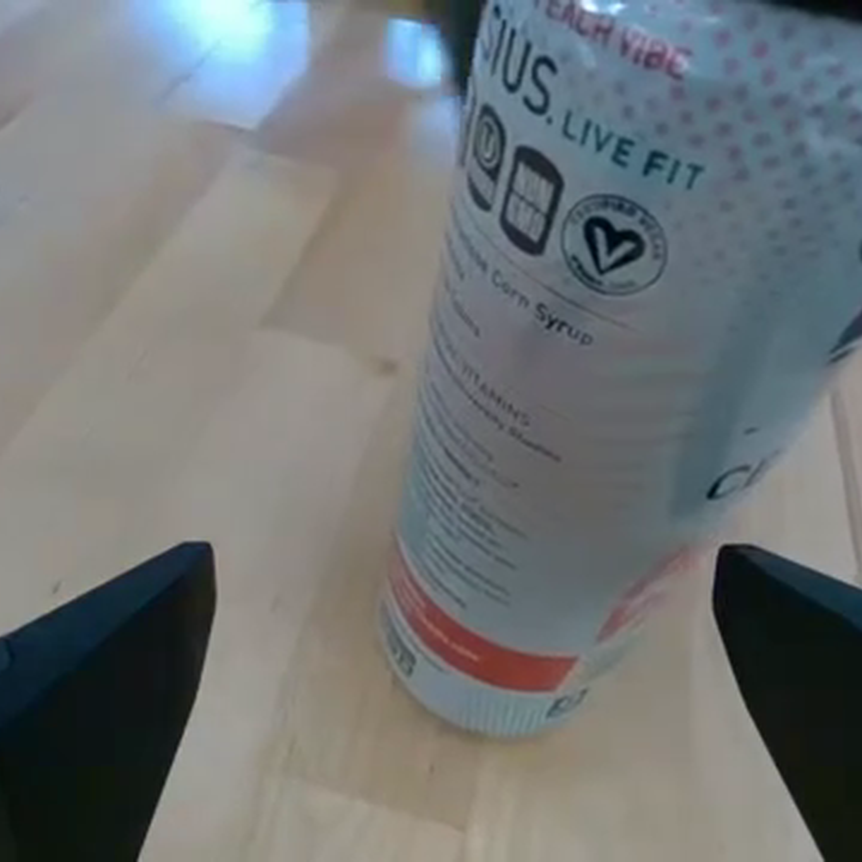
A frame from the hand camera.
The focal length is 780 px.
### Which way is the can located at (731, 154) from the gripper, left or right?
right

